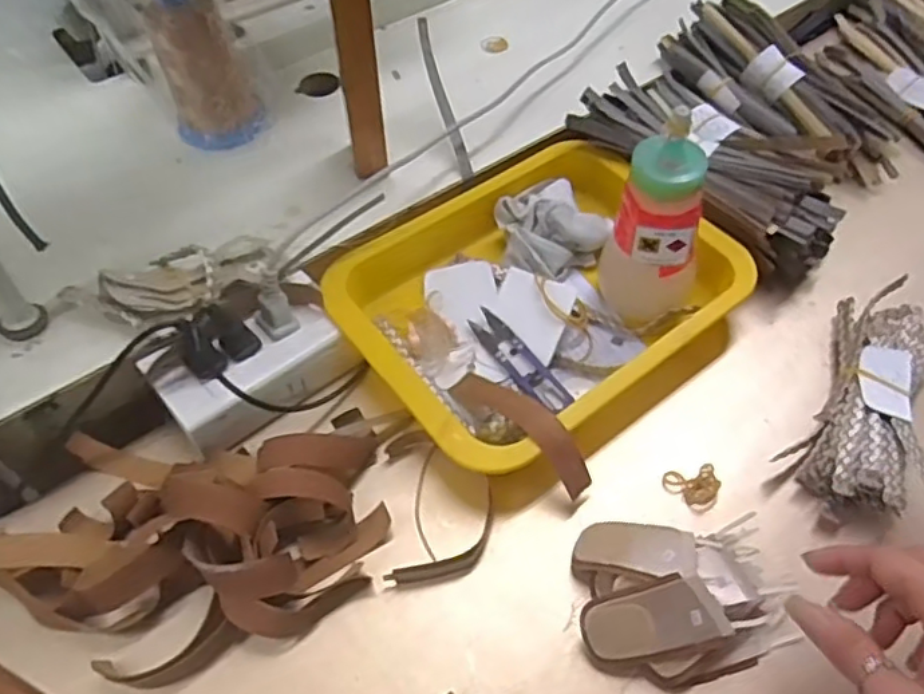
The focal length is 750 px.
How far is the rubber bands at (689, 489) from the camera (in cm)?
46.4
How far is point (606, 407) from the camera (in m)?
0.499
